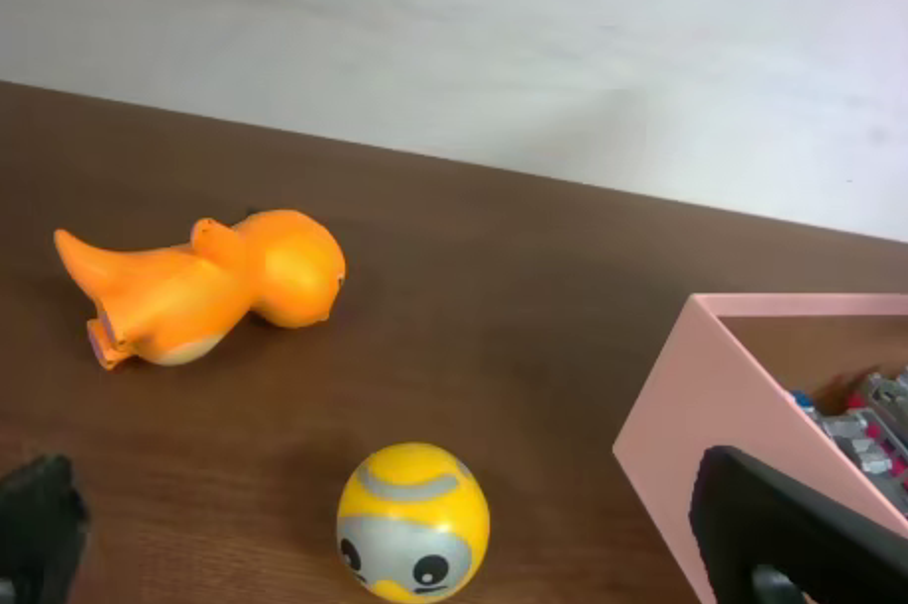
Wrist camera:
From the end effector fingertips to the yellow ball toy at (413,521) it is 14.3 cm.
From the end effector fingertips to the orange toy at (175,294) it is 23.6 cm.
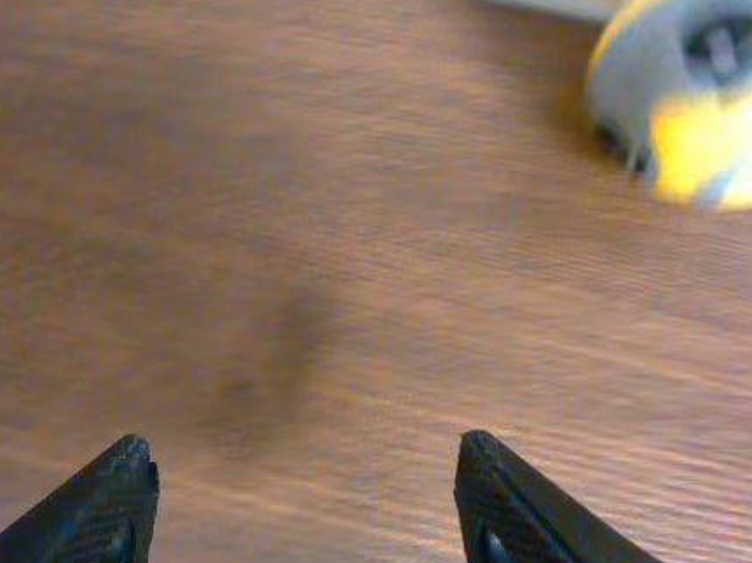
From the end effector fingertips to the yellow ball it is 12.0 cm.
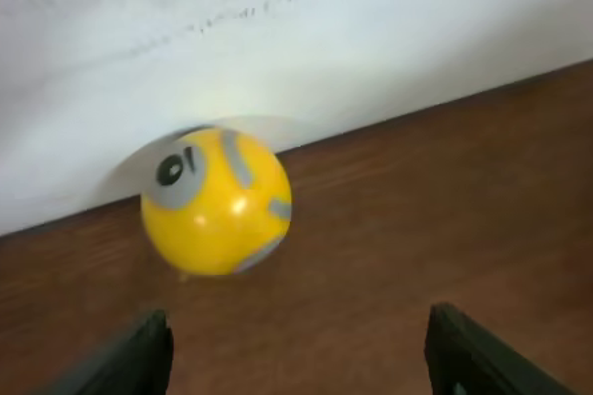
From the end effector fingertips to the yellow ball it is 6.8 cm.
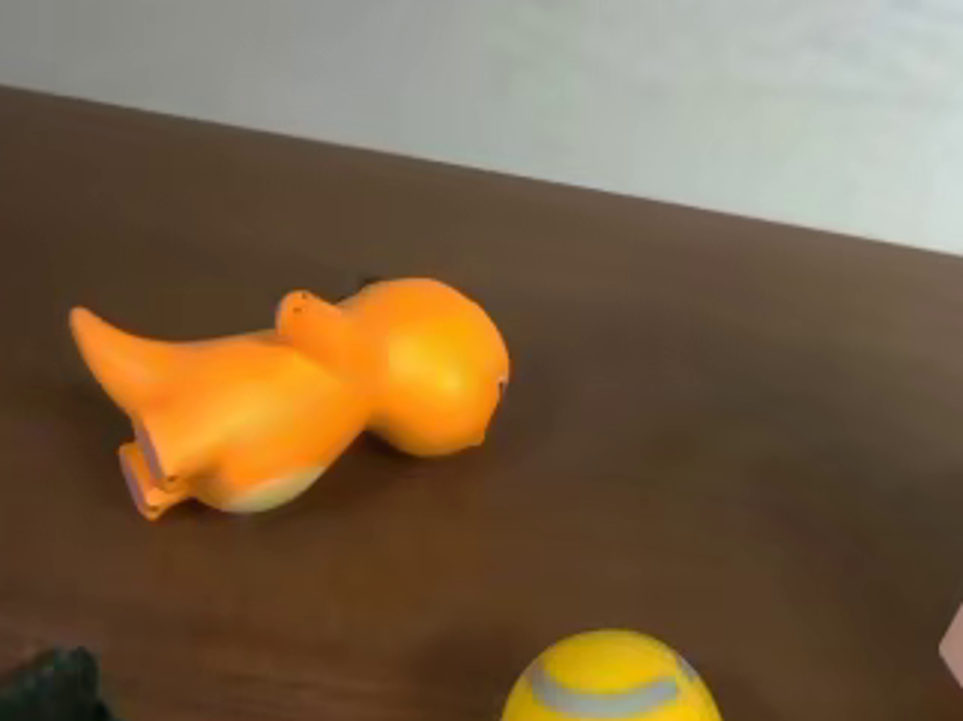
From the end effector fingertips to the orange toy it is 23.6 cm.
